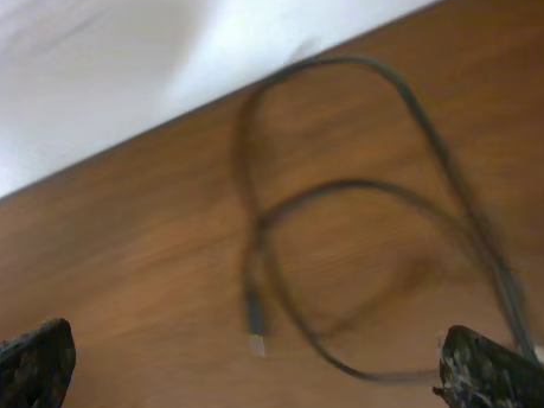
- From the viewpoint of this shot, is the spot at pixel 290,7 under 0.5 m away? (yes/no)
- yes
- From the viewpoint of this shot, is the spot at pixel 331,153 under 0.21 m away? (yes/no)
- no
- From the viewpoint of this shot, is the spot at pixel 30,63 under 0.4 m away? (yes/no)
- yes
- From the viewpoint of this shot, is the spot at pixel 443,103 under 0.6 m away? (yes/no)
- yes
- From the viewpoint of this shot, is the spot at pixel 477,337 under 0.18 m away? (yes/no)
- yes
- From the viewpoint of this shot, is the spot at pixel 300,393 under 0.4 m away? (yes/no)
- yes
